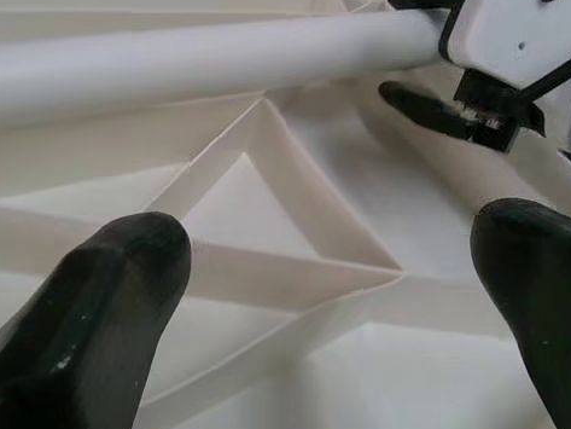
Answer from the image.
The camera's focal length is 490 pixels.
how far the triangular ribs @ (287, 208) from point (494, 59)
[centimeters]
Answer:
Just about 11.6 cm.
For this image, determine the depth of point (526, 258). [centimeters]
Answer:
Around 8.2 cm.
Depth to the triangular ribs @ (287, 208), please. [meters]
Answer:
Close to 0.250 m.
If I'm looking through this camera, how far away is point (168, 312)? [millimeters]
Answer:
The camera is 96 mm from point (168, 312).
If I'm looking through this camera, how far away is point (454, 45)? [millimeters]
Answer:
It's about 191 mm away.
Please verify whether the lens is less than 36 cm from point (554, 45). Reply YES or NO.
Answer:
YES
